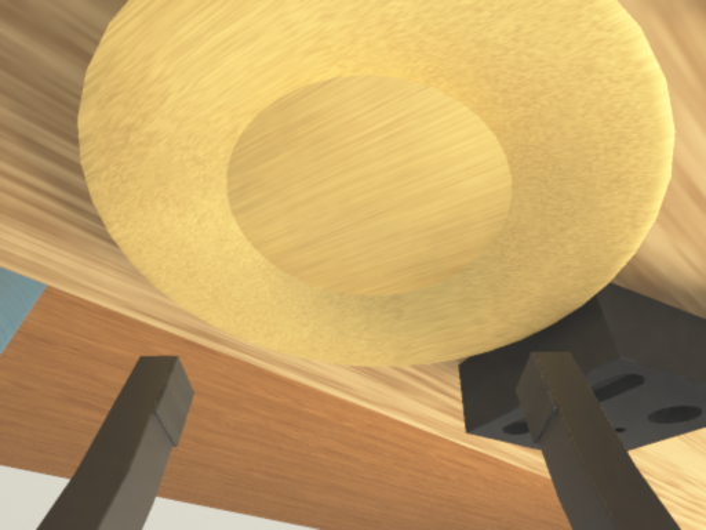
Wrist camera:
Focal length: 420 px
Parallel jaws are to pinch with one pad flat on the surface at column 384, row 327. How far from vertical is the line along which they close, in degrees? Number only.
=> 22
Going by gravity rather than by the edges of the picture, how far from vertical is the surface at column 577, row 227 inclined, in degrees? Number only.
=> 68
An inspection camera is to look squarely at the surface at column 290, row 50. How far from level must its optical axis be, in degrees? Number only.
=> 64
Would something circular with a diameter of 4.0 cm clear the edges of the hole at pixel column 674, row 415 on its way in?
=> no
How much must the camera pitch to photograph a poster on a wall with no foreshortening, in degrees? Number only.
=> 40
